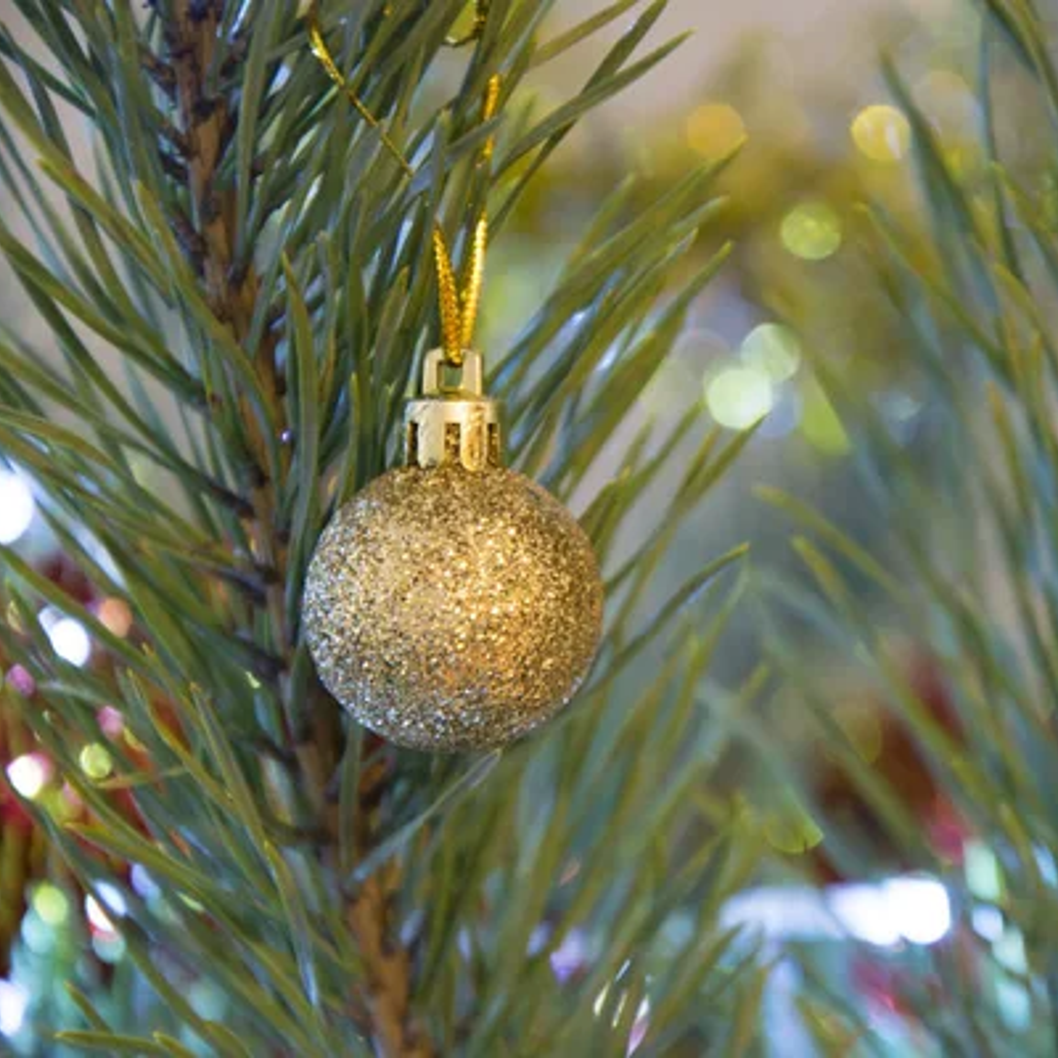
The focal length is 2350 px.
depth from camera for the ornament's gold cap
Report lengths in centimeters. Answer: approximately 24.2 cm
Estimate how far the gold ball ornament located at x=453, y=585 lies from the ornament's gold cap located at x=453, y=419 in the physical scene. Report lengths in centimeters. Answer: approximately 1.8 cm
How much is the distance from the point at x=310, y=842 to the point at x=308, y=718 (centimeters)? Answer: approximately 1.3 cm
What's the depth of the gold ball ornament located at x=453, y=585 in this frame (centimeters)? Answer: approximately 24.8 cm
What's the as-the-crow-flies distance from the point at x=493, y=678 to the point at x=242, y=395 (centimeters)? Answer: approximately 3.9 cm
Along the viewing direction, how far away is the point at x=493, y=678 (centimeters)? Answer: approximately 24.6 cm
